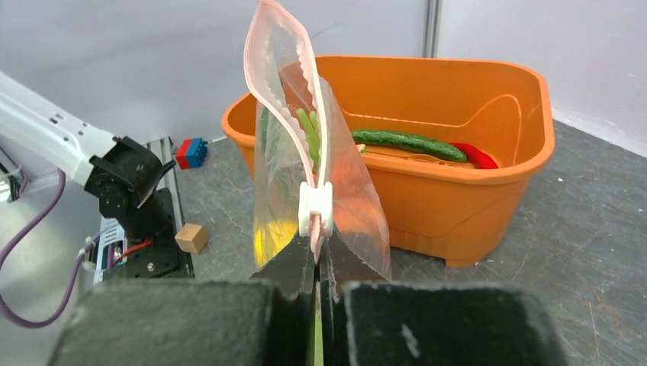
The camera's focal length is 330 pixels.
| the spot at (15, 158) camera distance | 26 in. |
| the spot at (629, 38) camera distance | 20 in. |
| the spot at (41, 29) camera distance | 22 in. |
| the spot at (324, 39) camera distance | 31 in. |
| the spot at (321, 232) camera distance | 5 in. |
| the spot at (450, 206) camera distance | 13 in. |
